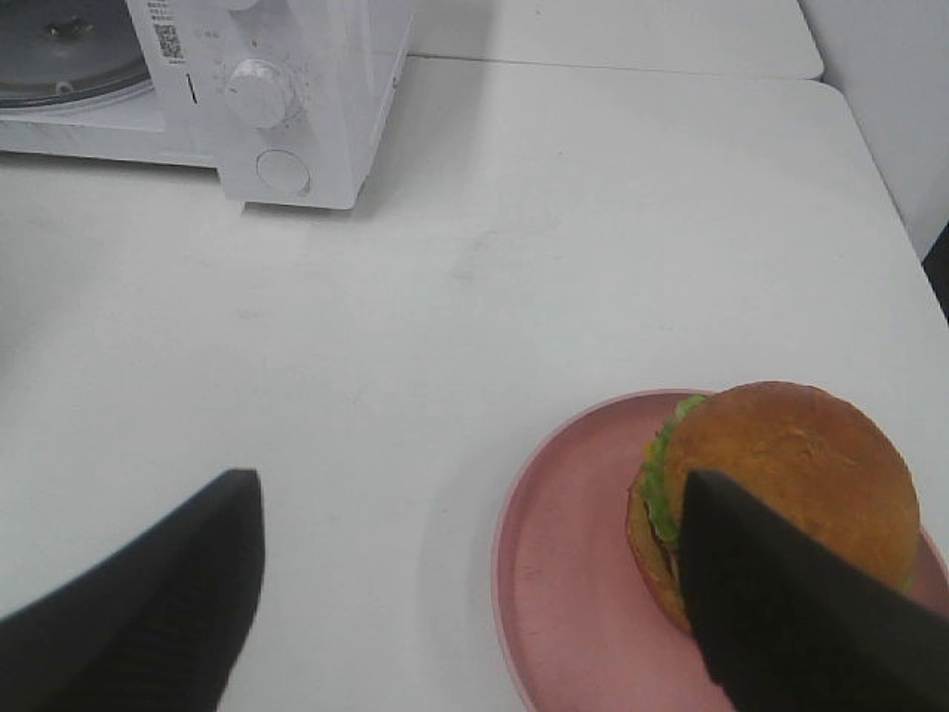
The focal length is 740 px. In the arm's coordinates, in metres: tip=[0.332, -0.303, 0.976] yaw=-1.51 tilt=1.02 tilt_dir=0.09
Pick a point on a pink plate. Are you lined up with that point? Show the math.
Pink plate: at (587, 641)
Spot straight below the gripper: below the picture
Gap right in the picture ~ 0.047 m
Gap up in the picture ~ 0.041 m
Picture right, in the arm's axes = (cos(yaw), sin(yaw)) = (cos(-1.51), sin(-1.51)) = (0.061, -0.998)
Picture up, in the arm's axes = (-sin(yaw), cos(yaw)) = (0.998, 0.061)
Move = gap right * picture right + gap up * picture up = 0.047 * (0.061, -0.998) + 0.041 * (0.998, 0.061) = (0.044, -0.044) m
Target = tip + move = (0.332, -0.303) + (0.044, -0.044) = (0.376, -0.347) m
Length of the move = sqrt(0.044**2 + (-0.044)**2) = 0.062 m
Lined up (within 0.02 m)? 0.062 >= 0.02, so no
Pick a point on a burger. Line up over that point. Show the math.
Burger: at (789, 441)
Spot straight below the gripper: below the picture
Gap right in the picture ~ 0.107 m
Gap up in the picture ~ 0.076 m
Picture right, in the arm's axes = (cos(yaw), sin(yaw)) = (cos(-1.51), sin(-1.51)) = (0.061, -0.998)
Picture up, in the arm's axes = (-sin(yaw), cos(yaw)) = (0.998, 0.061)
Move = gap right * picture right + gap up * picture up = 0.107 * (0.061, -0.998) + 0.076 * (0.998, 0.061) = (0.082, -0.102) m
Target = tip + move = (0.332, -0.303) + (0.082, -0.102) = (0.414, -0.405) m
Length of the move = sqrt(0.082**2 + (-0.102)**2) = 0.131 m
Lined up before moving (within 0.02 m)? 0.131 >= 0.02, so no
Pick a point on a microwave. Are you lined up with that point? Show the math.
Microwave: at (269, 92)
Spot straight below the gripper: below the picture
Gap right in the picture ~ -0.121 m
Gap up in the picture ~ 0.330 m
Picture right, in the arm's axes = (cos(yaw), sin(yaw)) = (cos(-1.51), sin(-1.51)) = (0.061, -0.998)
Picture up, in the arm's axes = (-sin(yaw), cos(yaw)) = (0.998, 0.061)
Move = gap right * picture right + gap up * picture up = -0.121 * (0.061, -0.998) + 0.330 * (0.998, 0.061) = (0.322, 0.141) m
Target = tip + move = (0.332, -0.303) + (0.322, 0.141) = (0.654, -0.162) m
Length of the move = sqrt(0.322**2 + 0.141**2) = 0.352 m
Lined up (within 0.02 m)? 0.352 >= 0.02, so no
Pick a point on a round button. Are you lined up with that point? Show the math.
Round button: at (282, 171)
Spot straight below the gripper: below the picture
Gap right in the picture ~ -0.131 m
Gap up in the picture ~ 0.342 m
Picture right, in the arm's axes = (cos(yaw), sin(yaw)) = (cos(-1.51), sin(-1.51)) = (0.061, -0.998)
Picture up, in the arm's axes = (-sin(yaw), cos(yaw)) = (0.998, 0.061)
Move = gap right * picture right + gap up * picture up = -0.131 * (0.061, -0.998) + 0.342 * (0.998, 0.061) = (0.333, 0.152) m
Target = tip + move = (0.332, -0.303) + (0.333, 0.152) = (0.665, -0.151) m
Length of the move = sqrt(0.333**2 + 0.152**2) = 0.366 m
Lined up (within 0.02 m)? 0.366 >= 0.02, so no
